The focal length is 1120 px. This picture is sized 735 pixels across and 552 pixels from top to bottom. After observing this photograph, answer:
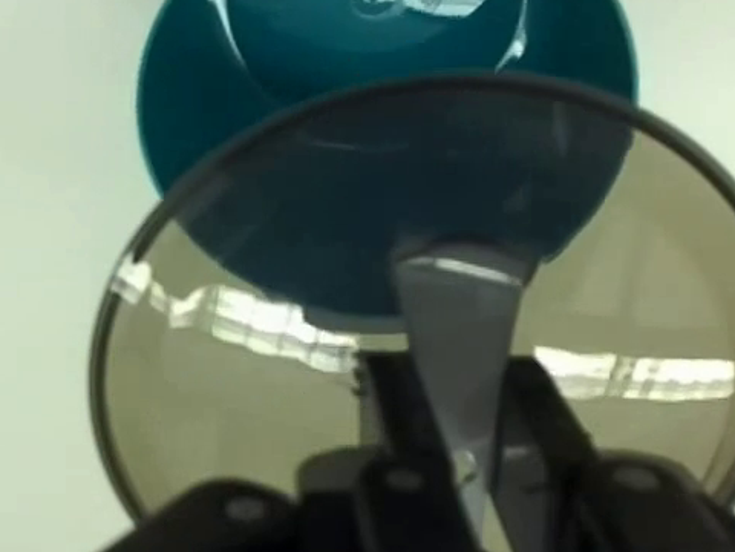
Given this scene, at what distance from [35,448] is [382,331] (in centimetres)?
29.0

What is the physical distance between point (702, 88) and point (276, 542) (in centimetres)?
27.0

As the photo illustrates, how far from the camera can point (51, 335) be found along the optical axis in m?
0.394

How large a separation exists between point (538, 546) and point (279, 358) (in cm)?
5.2

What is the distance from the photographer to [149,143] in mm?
260

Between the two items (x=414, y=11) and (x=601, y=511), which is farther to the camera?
(x=414, y=11)

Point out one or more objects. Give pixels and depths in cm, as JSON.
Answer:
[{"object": "blue pot", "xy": [383, 46], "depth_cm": 32.8}]

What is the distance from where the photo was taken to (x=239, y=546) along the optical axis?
0.113m

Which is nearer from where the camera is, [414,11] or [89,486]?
[414,11]

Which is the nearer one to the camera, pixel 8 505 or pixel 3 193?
pixel 3 193

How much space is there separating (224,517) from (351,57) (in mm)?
231

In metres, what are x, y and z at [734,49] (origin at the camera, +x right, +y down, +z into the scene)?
(0.106, -0.066, 0.342)

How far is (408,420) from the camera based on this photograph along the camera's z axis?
0.146m

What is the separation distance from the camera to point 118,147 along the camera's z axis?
1.149ft

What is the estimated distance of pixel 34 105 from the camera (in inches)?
13.40

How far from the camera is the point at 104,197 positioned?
1.184 ft

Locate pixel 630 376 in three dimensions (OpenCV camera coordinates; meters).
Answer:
(0.040, 0.016, 0.180)

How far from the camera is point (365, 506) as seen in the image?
12.3 cm
